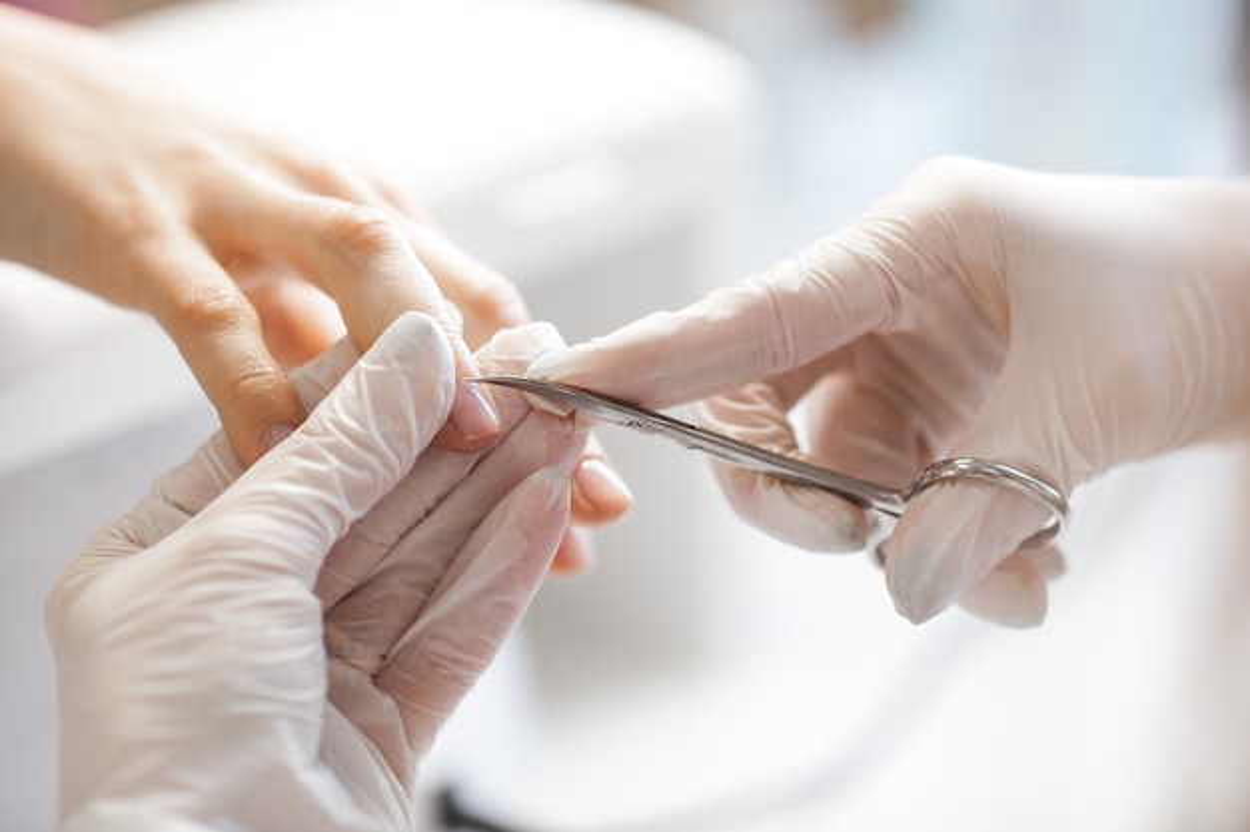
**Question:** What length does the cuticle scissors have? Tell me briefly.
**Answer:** 9.0 cm.

